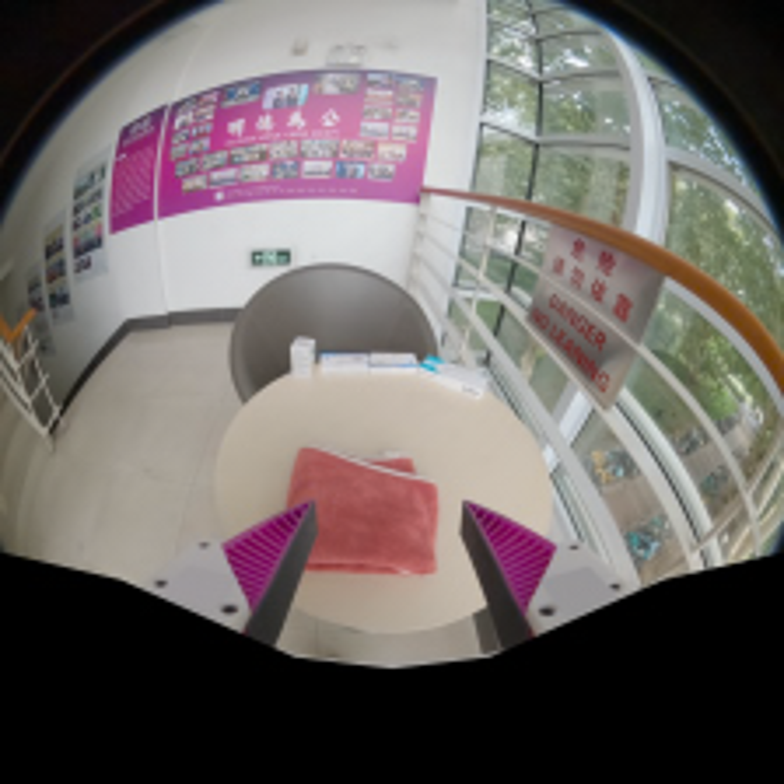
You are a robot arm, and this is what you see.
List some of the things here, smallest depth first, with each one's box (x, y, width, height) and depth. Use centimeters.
1. red towel: [287, 448, 151, 126]; 36.7 cm
2. small white box: [290, 336, 25, 42]; 62.1 cm
3. small white box: [318, 354, 50, 20]; 67.9 cm
4. small white box: [420, 364, 70, 35]; 68.3 cm
5. small white box: [371, 354, 45, 20]; 70.1 cm
6. gray chair: [231, 262, 207, 140]; 124.6 cm
7. green exit sign: [252, 248, 38, 18]; 215.9 cm

